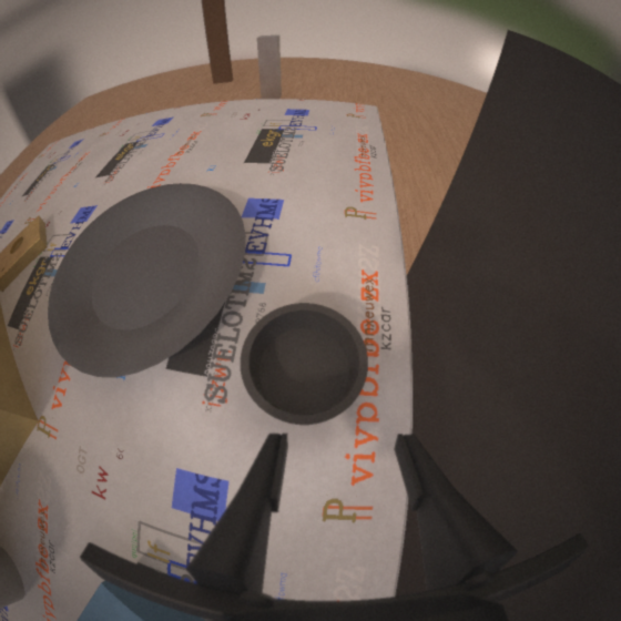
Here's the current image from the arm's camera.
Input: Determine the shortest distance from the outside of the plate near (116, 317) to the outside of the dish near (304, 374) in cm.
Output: 2 centimeters.
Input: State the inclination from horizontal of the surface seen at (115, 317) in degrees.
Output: 0°.
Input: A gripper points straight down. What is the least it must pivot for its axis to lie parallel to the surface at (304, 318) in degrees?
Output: 7°.
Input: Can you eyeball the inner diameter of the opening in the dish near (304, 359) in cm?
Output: 5 centimeters.
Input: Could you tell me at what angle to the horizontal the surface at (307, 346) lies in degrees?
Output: 0°.
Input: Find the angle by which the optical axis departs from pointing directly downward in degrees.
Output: 28°.
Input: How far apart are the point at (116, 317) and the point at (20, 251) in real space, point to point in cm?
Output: 17 centimeters.
